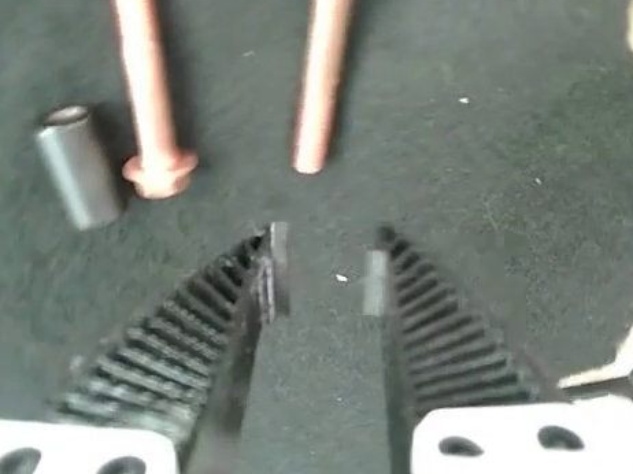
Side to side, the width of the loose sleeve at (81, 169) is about 1.9cm.
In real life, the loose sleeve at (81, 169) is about 3.9cm long.
